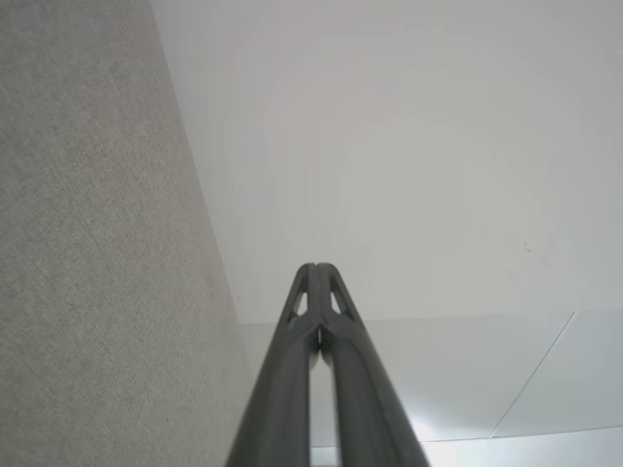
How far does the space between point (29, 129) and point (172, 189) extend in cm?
16.3

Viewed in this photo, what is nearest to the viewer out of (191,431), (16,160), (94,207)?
(16,160)

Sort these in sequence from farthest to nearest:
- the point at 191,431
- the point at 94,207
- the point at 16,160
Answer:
the point at 191,431, the point at 94,207, the point at 16,160

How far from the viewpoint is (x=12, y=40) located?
147 mm

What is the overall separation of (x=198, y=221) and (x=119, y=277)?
17.4 cm

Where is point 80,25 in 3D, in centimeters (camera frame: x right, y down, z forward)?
(-15.0, -13.4, 19.5)

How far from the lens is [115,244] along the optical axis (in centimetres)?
22.3

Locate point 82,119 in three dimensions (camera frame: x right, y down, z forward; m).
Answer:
(-0.144, -0.072, 0.195)

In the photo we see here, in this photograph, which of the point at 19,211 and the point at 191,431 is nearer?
the point at 19,211

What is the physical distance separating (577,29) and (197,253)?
21.88 inches

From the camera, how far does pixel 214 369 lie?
0.416 meters

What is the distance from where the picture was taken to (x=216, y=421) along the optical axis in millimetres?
421

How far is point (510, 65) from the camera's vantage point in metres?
0.401

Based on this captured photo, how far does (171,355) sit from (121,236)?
0.426 feet

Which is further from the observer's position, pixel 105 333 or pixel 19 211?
pixel 105 333

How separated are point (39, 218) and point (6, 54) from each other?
0.081 m

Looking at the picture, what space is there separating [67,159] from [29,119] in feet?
0.096

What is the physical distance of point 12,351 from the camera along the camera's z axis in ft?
0.484

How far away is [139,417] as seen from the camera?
0.810 ft

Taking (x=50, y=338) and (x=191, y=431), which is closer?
(x=50, y=338)

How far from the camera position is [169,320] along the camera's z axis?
0.296 m

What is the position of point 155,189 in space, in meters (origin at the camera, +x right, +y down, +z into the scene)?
(-0.140, -0.040, 0.283)

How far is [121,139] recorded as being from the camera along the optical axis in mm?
235
